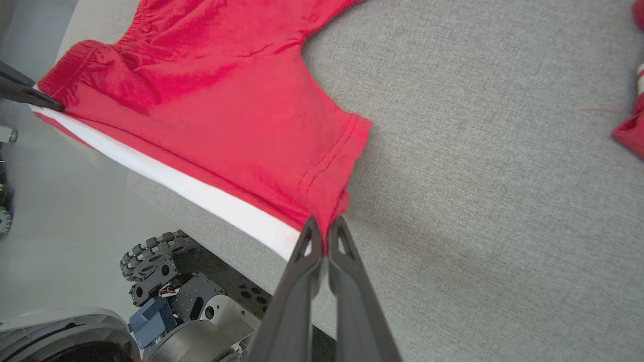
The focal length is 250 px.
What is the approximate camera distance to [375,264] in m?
0.210

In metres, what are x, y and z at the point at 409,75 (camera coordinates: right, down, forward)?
(0.076, -0.109, 0.212)

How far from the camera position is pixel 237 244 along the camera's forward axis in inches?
10.44

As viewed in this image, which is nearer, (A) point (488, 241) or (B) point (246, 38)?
(A) point (488, 241)

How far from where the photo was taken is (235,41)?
0.238 meters

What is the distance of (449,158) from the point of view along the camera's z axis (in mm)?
195

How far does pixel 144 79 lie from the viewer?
25.3cm

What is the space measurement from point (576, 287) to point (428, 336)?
0.106 metres

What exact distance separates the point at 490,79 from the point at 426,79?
0.159 feet

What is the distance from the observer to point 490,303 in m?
0.178

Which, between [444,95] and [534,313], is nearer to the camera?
[534,313]

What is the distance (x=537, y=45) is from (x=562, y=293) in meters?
0.185

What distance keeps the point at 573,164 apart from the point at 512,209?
5.1 cm

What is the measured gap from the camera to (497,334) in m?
0.176

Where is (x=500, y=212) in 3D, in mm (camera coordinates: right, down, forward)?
(132, 8, 180)

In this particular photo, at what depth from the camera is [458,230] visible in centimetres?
18.9

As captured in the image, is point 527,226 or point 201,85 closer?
point 527,226

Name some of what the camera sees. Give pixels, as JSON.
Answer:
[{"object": "fabric", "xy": [216, 111]}]
